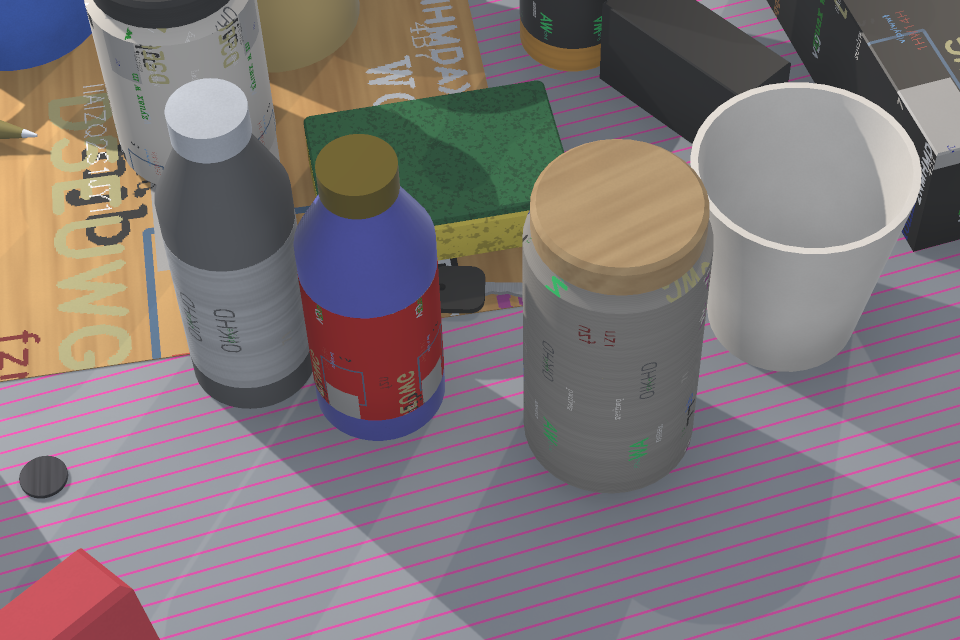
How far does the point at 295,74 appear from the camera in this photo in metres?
0.925

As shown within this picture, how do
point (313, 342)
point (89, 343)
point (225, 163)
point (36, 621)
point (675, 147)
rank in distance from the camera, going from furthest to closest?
1. point (675, 147)
2. point (89, 343)
3. point (313, 342)
4. point (225, 163)
5. point (36, 621)

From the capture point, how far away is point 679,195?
68.6cm

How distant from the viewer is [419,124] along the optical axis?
2.827ft

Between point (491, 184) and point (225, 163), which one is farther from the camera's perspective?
point (491, 184)

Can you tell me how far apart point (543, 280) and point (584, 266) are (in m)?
0.024

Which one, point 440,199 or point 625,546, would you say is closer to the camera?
point 625,546

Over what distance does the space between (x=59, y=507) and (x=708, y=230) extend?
285mm

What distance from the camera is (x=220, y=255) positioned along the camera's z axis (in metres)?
0.728

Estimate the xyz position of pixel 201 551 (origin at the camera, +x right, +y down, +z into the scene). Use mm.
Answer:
(-110, 91, 769)

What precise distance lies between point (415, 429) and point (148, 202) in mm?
176

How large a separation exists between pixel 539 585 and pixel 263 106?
0.840ft

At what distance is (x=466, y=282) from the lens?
843 millimetres

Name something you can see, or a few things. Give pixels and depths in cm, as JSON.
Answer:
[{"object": "bottle", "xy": [231, 249], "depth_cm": 72.6}]

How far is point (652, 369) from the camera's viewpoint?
711 millimetres

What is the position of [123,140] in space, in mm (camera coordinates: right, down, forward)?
(-159, -80, 870)

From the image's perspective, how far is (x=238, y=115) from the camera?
27.55 inches

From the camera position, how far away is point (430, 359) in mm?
774
